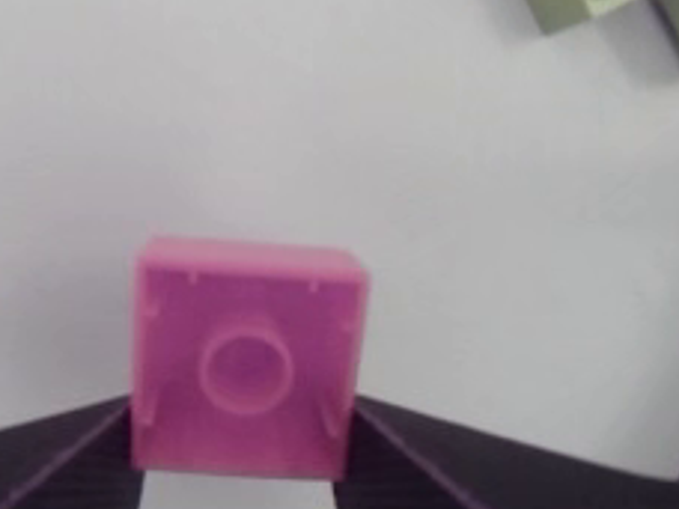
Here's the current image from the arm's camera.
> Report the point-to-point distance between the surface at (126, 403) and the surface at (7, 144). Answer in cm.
That's roughly 5.8cm.
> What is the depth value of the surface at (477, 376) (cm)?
The camera is 14.6cm from the surface at (477, 376).
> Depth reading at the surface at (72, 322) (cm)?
Looks like 12.1cm.
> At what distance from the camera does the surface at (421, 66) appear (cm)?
About 13.5cm from the camera.
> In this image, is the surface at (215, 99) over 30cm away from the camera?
Nope.
